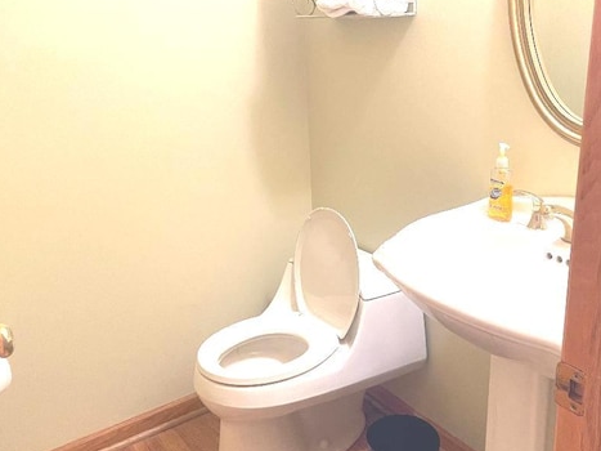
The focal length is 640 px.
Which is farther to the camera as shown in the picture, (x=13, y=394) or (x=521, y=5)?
(x=13, y=394)

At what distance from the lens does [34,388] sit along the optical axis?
6.42 feet

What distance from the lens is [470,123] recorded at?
64.7 inches

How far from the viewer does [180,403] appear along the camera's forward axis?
2232 millimetres

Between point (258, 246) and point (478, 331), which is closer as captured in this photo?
point (478, 331)

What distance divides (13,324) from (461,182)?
1314mm

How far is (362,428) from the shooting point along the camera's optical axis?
2.12m

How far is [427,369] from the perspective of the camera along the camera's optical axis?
78.0 inches

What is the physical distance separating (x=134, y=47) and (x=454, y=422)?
1449mm

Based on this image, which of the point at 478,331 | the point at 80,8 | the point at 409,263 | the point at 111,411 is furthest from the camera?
the point at 111,411

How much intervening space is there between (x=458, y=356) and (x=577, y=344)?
1232mm

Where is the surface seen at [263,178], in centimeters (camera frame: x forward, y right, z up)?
(220, -13, 16)

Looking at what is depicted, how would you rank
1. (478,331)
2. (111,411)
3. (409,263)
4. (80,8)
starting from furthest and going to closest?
(111,411), (80,8), (409,263), (478,331)

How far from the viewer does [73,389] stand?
79.9 inches

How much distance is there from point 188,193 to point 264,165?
284mm

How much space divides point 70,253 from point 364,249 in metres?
0.91

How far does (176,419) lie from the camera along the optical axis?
88.0 inches

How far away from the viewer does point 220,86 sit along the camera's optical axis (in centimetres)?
203

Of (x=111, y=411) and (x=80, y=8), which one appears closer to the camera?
(x=80, y=8)

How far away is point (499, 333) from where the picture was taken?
1039 mm

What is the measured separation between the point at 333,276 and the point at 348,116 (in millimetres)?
512

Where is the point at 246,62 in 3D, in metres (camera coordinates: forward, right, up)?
(2.06, -0.17, 0.52)

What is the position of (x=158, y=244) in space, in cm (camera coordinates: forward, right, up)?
(205, -44, -6)
